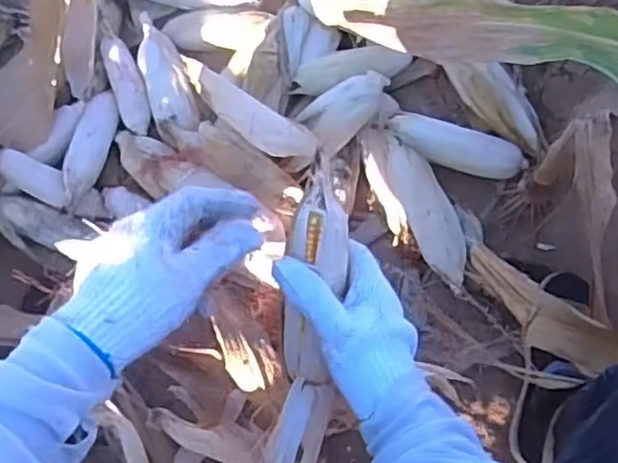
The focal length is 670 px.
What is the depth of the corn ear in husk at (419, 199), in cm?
90.5
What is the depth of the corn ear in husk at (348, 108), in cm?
92.6
